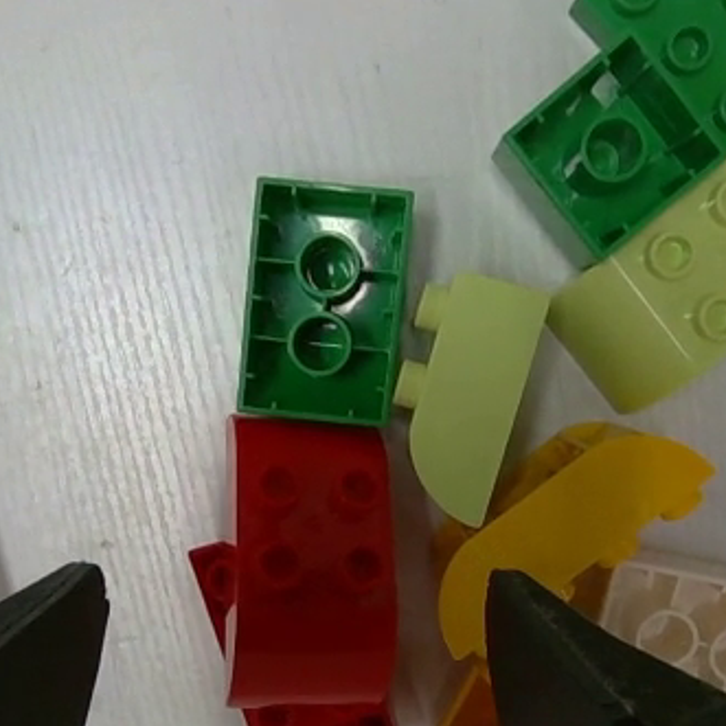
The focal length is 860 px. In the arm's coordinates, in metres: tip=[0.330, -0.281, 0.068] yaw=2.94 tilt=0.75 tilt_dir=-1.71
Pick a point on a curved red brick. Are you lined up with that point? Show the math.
Curved red brick: pixel (310, 553)
Spot straight below the gripper: (298, 570)
Offset right in the image ≈ 0.002 m
Offset up in the image ≈ 0.002 m
Image right, in the arm's axes = (cos(yaw), sin(yaw)) = (cos(2.94), sin(2.94)) = (-0.980, 0.200)
Image up, in the arm's axes = (-sin(yaw), cos(yaw)) = (-0.200, -0.980)
Move = offset right × image right + offset up × image up = 0.002 × (-0.980, 0.200) + 0.002 × (-0.200, -0.980) = (-0.002, -0.002) m
Target = tip + move = (0.330, -0.281) + (-0.002, -0.002) = (0.328, -0.283) m
Length of the move = √((-0.002)² + (-0.002)²) = 0.003 m
Lined up (within 0.02 m)? 0.003 < 0.02, so yes
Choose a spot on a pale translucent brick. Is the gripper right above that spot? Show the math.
Pale translucent brick: pixel (722, 641)
Spot straight below the gripper: (298, 570)
Offset right in the image ≈ 0.089 m
Offset up in the image ≈ -0.020 m
Image right, in the arm's axes = (cos(yaw), sin(yaw)) = (cos(2.94), sin(2.94)) = (-0.980, 0.200)
Image up, in the arm's axes = (-sin(yaw), cos(yaw)) = (-0.200, -0.980)
Move = offset right × image right + offset up × image up = 0.089 × (-0.980, 0.200) + (-0.020) × (-0.200, -0.980) = (-0.083, 0.037) m
Target = tip + move = (0.330, -0.281) + (-0.083, 0.037) = (0.247, -0.244) m
Length of the move = √((-0.083)² + 0.037²) = 0.091 m
Lined up (within 0.02 m)? 0.091 ≥ 0.02, so no
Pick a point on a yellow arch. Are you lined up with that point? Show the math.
Yellow arch: pixel (580, 518)
Spot straight below the gripper: (298, 570)
Offset right in the image ≈ 0.054 m
Offset up in the image ≈ 0.008 m
Image right, in the arm's axes = (cos(yaw), sin(yaw)) = (cos(2.94), sin(2.94)) = (-0.980, 0.200)
Image up, in the arm's axes = (-sin(yaw), cos(yaw)) = (-0.200, -0.980)
Move = offset right × image right + offset up × image up = 0.054 × (-0.980, 0.200) + 0.008 × (-0.200, -0.980) = (-0.055, 0.003) m
Target = tip + move = (0.330, -0.281) + (-0.055, 0.003) = (0.275, -0.278) m
Length of the move = √((-0.055)² + 0.003²) = 0.055 m
Lined up (within 0.02 m)? 0.055 ≥ 0.02, so no
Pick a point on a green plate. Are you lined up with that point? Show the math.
Green plate: pixel (711, 80)
Spot straight below the gripper: (298, 570)
Offset right in the image ≈ 0.082 m
Offset up in the image ≈ 0.097 m
Image right, in the arm's axes = (cos(yaw), sin(yaw)) = (cos(2.94), sin(2.94)) = (-0.980, 0.200)
Image up, in the arm's axes = (-sin(yaw), cos(yaw)) = (-0.200, -0.980)
Move = offset right × image right + offset up × image up = 0.082 × (-0.980, 0.200) + 0.097 × (-0.200, -0.980) = (-0.100, -0.079) m
Target = tip + move = (0.330, -0.281) + (-0.100, -0.079) = (0.230, -0.360) m
Length of the move = √((-0.100)² + (-0.079)²) = 0.127 m
Lined up (within 0.02 m)? 0.127 ≥ 0.02, so no
